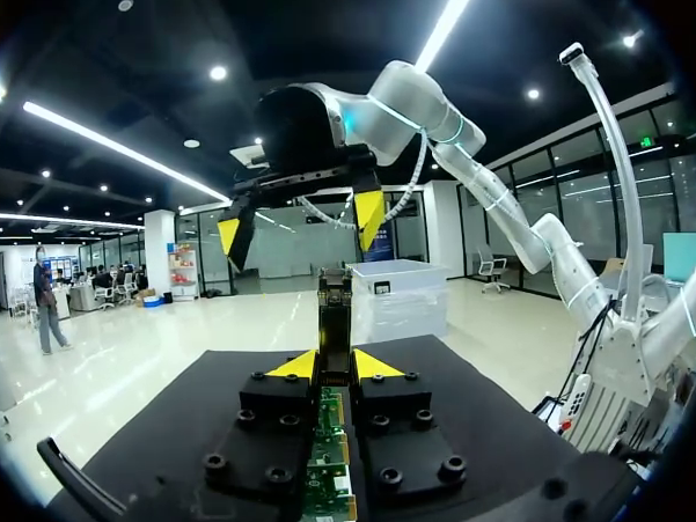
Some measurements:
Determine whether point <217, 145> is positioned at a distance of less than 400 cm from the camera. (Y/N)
Y

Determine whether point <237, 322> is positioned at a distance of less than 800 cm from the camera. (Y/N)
Y

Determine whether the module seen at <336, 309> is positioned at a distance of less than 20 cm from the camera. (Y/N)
Y

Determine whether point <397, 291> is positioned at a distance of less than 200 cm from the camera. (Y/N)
N

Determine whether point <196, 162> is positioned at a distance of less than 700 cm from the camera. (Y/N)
Y

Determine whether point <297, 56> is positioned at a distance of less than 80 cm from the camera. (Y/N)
N

